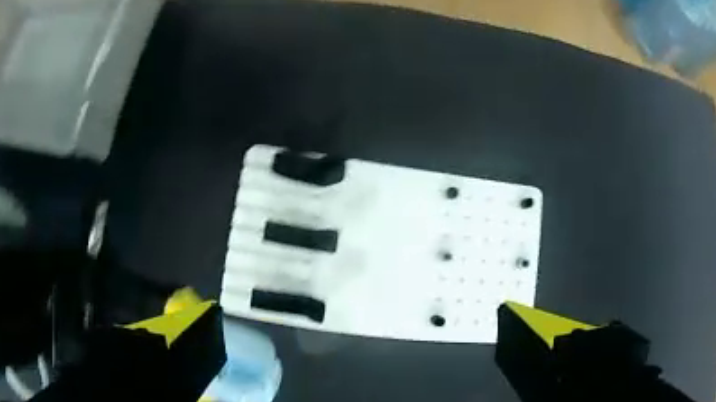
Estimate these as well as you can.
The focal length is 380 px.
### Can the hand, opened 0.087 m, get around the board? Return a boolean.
false

